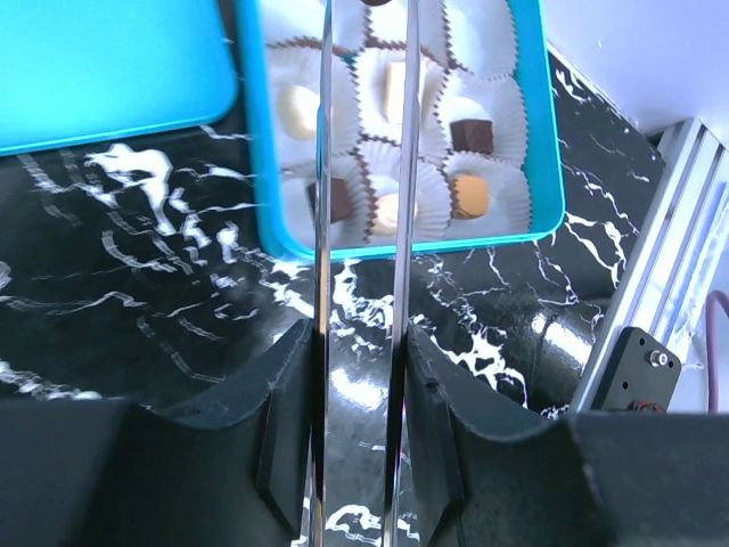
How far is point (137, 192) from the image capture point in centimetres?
24.8

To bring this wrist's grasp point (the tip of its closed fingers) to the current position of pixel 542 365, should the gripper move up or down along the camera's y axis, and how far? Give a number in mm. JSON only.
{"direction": "down", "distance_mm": 49}

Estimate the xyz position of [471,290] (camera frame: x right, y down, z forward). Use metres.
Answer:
(0.076, 0.009, 0.323)

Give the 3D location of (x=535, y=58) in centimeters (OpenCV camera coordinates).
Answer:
(11.3, -14.5, 29.2)

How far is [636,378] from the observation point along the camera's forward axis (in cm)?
36.4

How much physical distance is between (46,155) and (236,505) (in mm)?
249

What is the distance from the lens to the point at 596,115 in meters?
0.37

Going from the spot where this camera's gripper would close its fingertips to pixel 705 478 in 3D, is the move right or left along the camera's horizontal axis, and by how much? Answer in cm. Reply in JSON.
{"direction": "right", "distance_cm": 2.6}

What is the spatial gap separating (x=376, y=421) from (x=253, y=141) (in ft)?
0.63

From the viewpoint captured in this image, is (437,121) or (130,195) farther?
(437,121)

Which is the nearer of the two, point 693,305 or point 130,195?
point 130,195

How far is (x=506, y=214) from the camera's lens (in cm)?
32.4

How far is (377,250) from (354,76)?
112mm

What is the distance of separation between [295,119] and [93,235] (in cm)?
13.0

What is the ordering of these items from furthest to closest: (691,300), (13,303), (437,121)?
(691,300), (437,121), (13,303)

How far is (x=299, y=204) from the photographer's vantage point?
27.2 centimetres

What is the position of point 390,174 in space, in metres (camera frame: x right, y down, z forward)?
(0.015, -0.066, 0.284)

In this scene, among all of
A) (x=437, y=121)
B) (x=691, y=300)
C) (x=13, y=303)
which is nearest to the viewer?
(x=13, y=303)

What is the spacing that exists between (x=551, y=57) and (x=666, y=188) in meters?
0.16

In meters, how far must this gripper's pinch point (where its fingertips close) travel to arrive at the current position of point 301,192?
0.15

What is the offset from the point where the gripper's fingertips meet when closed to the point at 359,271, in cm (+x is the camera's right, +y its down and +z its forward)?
(-0.3, -2.3, 14.4)

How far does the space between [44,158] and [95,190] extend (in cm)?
2.8

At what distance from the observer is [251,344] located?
26.7cm

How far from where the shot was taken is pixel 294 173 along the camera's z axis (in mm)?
264

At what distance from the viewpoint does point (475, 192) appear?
30.2 centimetres

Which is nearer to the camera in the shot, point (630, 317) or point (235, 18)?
point (235, 18)

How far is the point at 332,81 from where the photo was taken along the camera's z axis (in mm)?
270
